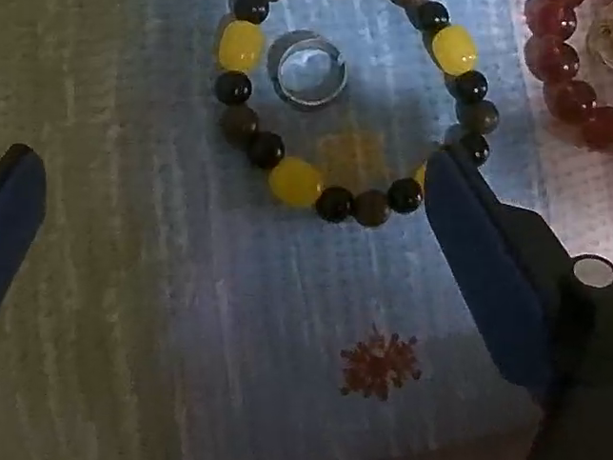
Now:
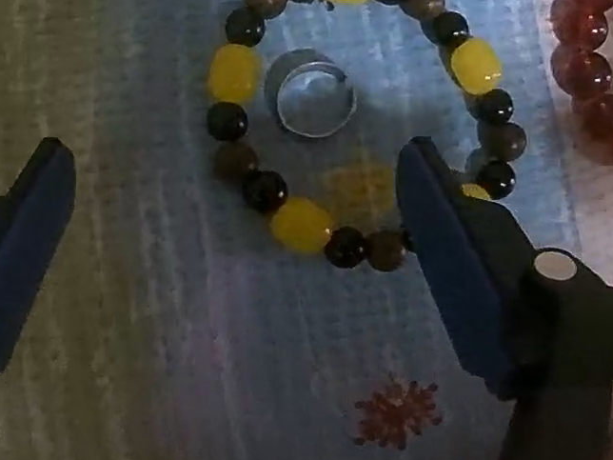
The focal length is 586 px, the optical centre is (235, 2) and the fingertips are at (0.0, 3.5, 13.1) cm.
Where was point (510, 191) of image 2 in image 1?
[484, 162]
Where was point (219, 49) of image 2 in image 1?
[228, 25]
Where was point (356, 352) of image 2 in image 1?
[343, 303]
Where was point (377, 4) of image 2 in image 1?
out of view
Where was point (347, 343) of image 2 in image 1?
[335, 293]
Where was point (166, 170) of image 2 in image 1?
[178, 129]
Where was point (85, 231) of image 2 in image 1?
[102, 180]
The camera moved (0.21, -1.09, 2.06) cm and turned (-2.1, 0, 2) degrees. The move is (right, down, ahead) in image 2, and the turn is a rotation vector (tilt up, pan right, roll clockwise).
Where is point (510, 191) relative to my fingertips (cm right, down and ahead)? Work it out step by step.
Match in image 1: (484, 162)
Lens distortion: too large to triangulate
Estimated depth ≈ 12.9 cm
Right of the camera ≈ 6.8 cm
Down from the camera ≈ 4.7 cm
From the fingertips = (right, down, depth) − fingertips = (6.8, 4.7, 12.9) − (0.0, 3.5, 13.1) = (6.8, 1.2, -0.2) cm
Between the fingers? no
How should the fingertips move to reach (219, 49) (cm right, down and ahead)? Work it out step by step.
Match in image 1: (228, 25)
Lens distortion: small
Corrected for the turn = (228, 25) rotated by (2.1, 0, -2) degrees = (228, 4)
Disparity in y = 4 − 49 = -45 px
Pixels from centre = 4 − 2 = 2 px
Depth = (focal length × move down − pixels from centre × move ahead) ÷ disparity = (586 × (-1.09) − 2 × 2.06) ÷ (-45) = (-638.74 − 4.12) ÷ (-45) = -642.86 ÷ (-45) = 14.3 cm
Right of the camera = (x − centre x) × depth ÷ focal length = (219 − 235) × 14.3 ÷ 586 = -0.4 cm
Down from the camera = (y − centre y) × depth ÷ focal length = (49 − 2) × 14.3 ÷ 586 = 1.1 cm
From the fingertips = (right, down, depth) − fingertips = (-0.4, 1.1, 14.3) − (0.0, 3.5, 13.1) = (-0.4, -2.4, 1.2) cm
Between the fingers? no
